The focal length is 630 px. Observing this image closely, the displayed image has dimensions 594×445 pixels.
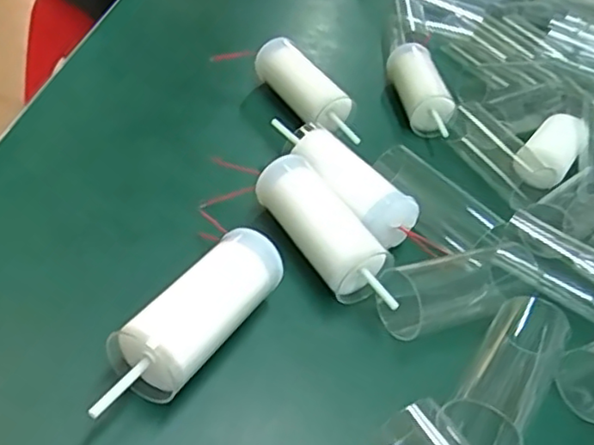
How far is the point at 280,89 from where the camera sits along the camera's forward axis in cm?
27.6

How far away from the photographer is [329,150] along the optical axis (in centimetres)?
23.0

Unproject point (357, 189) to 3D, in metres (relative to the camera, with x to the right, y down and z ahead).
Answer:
(0.020, -0.011, 0.215)

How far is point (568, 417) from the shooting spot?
183 millimetres

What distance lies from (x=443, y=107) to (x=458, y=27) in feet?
0.42

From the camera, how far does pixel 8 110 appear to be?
1.46m

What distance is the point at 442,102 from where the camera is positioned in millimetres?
278

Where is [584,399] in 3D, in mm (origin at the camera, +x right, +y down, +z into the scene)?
(82, 50, 183)

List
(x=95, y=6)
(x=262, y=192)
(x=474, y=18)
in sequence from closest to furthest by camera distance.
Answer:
(x=262, y=192), (x=474, y=18), (x=95, y=6)

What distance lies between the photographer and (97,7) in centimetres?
94.1

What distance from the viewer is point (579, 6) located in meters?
0.43

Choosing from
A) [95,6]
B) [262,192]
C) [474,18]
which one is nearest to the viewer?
[262,192]

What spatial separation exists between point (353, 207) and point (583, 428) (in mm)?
92

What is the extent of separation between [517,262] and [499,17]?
198mm

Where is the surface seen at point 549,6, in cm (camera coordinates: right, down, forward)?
(16.7, -14.3, 42.5)

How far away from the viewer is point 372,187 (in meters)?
0.21

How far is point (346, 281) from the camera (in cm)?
19.2

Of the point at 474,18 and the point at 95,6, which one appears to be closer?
the point at 474,18

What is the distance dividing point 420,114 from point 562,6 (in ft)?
0.67
